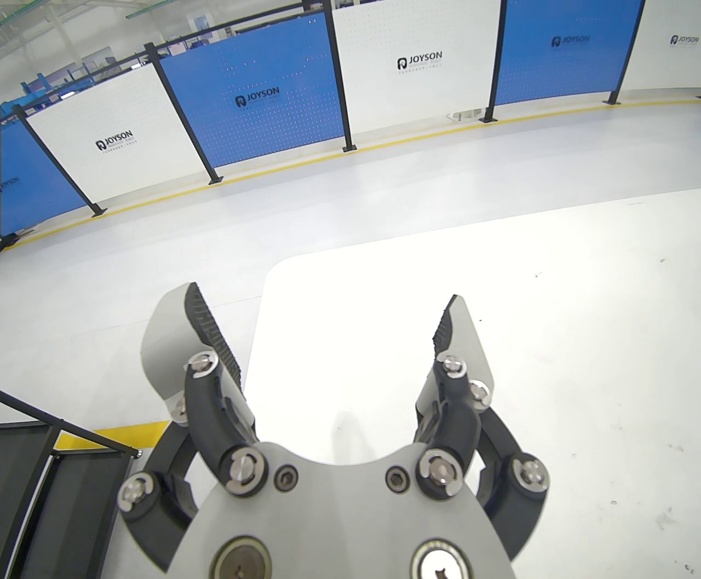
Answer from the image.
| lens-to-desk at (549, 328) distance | 0.28 m. |
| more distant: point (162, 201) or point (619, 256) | Point (162, 201). |
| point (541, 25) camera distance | 1.94 m. |
